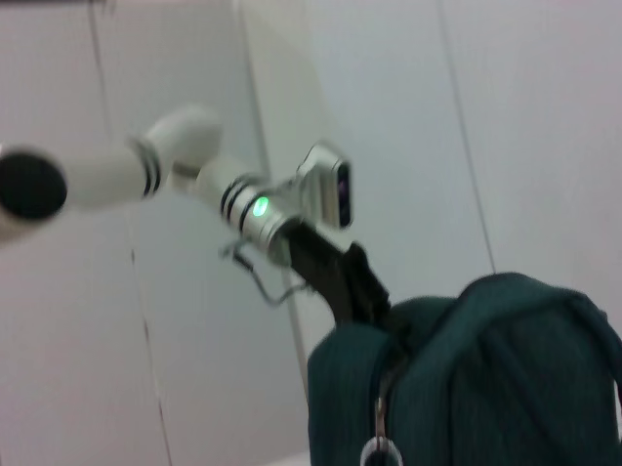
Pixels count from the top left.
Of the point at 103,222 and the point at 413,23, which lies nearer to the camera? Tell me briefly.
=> Should be the point at 413,23.
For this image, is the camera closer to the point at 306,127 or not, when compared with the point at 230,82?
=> Yes
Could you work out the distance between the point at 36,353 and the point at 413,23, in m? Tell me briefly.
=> I'd say 1.06 metres.
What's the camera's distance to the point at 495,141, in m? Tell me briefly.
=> Its depth is about 0.70 metres.
